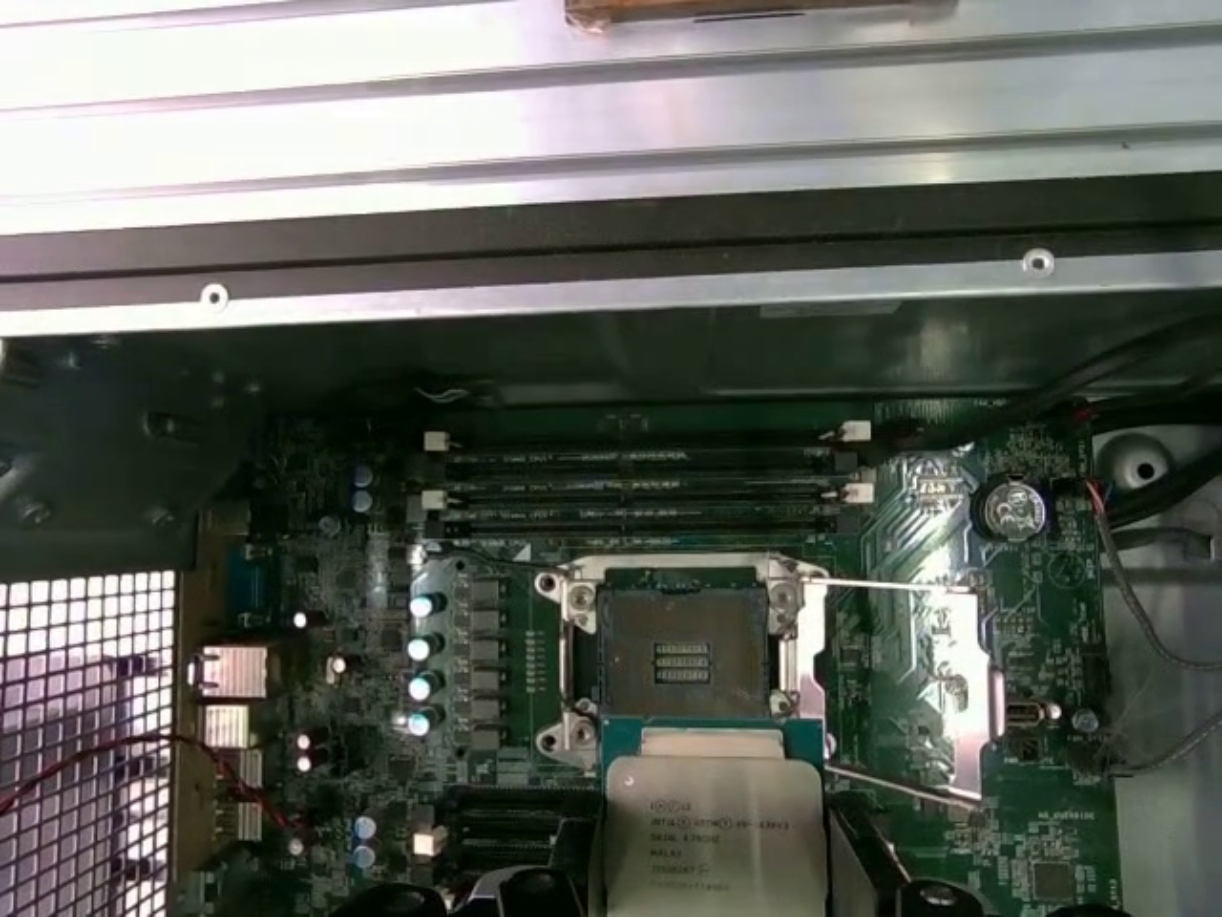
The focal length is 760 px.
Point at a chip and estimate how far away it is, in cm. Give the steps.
Position in the image: (684, 654)
Edge pixels: (602, 653), (766, 653)
Apparent span = 766 - 602 = 164 px
True span: about 5.7 cm
Depth = focal length * true span / apparent span = 760 * 5.7 / 164 = 26.4 cm
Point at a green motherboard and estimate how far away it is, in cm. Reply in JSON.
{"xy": [447, 507], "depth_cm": 26.2}
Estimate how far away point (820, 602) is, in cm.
25.8
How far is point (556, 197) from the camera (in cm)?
30.3
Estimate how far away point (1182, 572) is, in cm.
26.9
